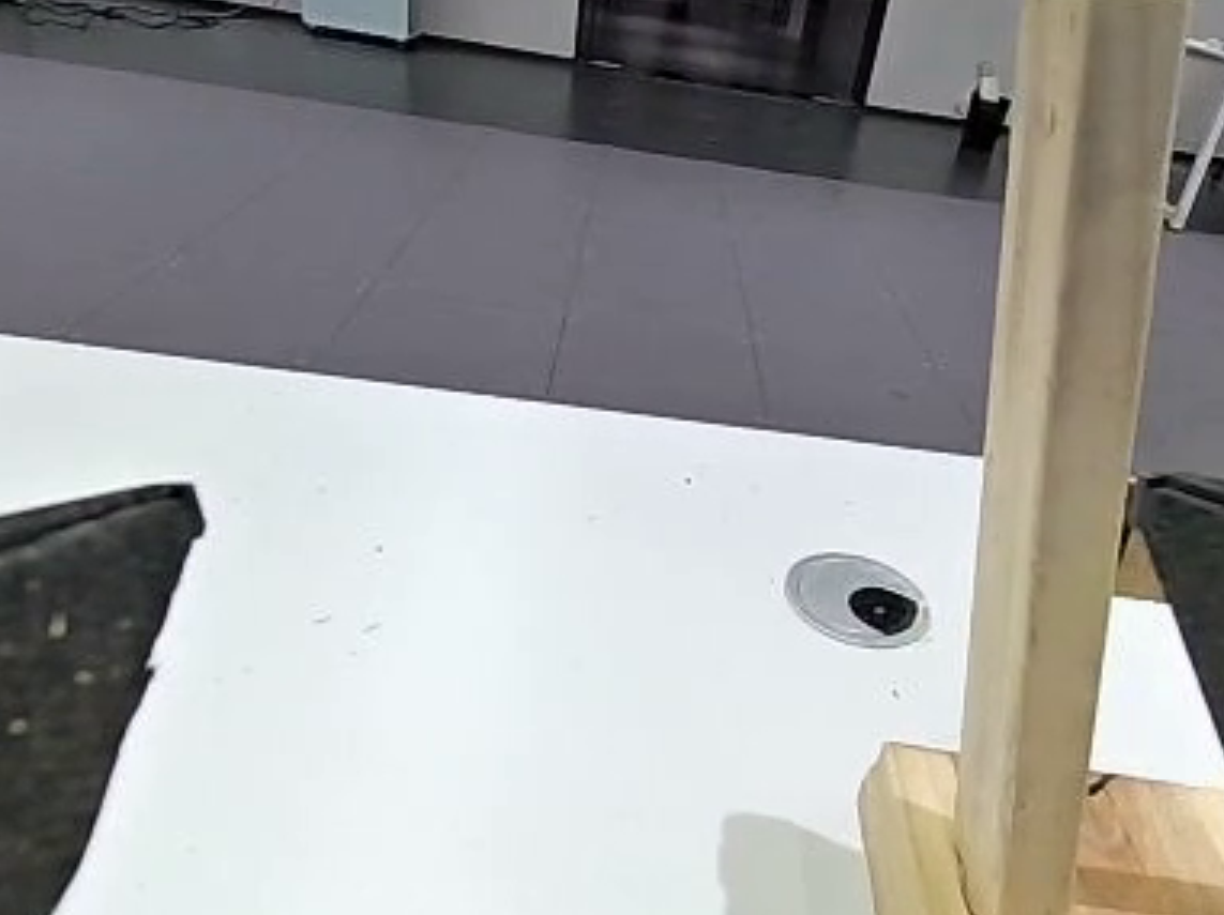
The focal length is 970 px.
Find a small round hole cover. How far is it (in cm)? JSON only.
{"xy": [852, 598], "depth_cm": 38.6}
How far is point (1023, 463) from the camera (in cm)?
19.2
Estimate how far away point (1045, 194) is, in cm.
17.2
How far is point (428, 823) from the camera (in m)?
0.267
